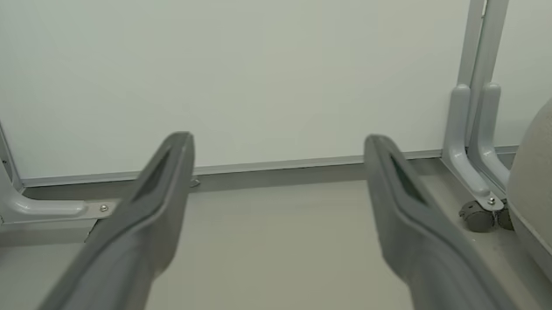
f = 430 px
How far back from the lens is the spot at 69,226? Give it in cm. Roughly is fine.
83 cm.
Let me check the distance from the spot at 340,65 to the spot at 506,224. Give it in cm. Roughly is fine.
Around 44 cm, point to point.
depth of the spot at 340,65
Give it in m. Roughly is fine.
It's 0.86 m away.
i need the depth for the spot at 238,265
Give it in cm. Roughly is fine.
Looks like 80 cm.
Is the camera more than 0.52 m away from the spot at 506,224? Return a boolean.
True
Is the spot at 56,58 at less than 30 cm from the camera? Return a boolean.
False
